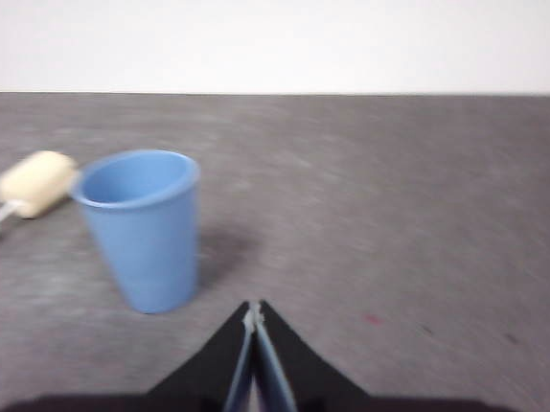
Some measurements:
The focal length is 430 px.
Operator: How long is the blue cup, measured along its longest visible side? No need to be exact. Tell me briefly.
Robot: That's around 12 cm.
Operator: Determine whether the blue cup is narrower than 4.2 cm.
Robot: no
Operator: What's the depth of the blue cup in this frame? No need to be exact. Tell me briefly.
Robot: About 29 cm from the camera.
